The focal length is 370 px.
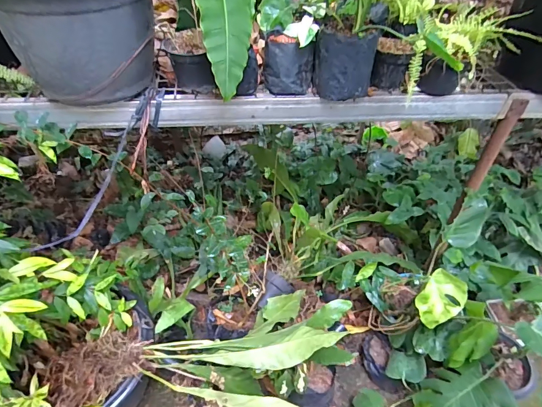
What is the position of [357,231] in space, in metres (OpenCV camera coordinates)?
(0.442, 0.142, 1.894)

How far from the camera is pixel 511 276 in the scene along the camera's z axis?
4.118ft

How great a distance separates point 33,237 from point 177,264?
0.709 metres

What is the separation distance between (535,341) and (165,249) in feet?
4.418

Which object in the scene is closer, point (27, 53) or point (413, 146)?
point (27, 53)

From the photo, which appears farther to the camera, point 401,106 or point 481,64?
point 481,64

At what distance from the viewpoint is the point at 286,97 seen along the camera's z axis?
93.3 centimetres

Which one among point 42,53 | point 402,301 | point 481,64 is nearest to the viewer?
point 42,53

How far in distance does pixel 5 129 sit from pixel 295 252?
1136mm

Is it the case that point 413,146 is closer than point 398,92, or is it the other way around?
point 398,92

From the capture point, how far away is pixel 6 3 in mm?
659

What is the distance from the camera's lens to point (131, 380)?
1092mm

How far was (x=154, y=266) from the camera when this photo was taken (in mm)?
1733

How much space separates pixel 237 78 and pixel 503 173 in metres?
1.574

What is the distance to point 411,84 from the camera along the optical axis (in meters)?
0.924

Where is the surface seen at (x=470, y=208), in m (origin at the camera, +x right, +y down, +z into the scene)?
(0.637, 0.015, 1.196)

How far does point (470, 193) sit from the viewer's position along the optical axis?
121.0 centimetres

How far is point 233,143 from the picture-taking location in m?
2.425

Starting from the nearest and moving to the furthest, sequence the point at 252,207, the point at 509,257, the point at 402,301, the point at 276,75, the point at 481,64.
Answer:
the point at 276,75 < the point at 481,64 < the point at 402,301 < the point at 509,257 < the point at 252,207

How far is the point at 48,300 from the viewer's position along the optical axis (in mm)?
1026

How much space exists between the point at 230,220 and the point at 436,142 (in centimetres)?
154.8

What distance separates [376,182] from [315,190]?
324mm

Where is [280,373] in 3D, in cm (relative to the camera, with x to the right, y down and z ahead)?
(3.0, 53.0, 115.7)
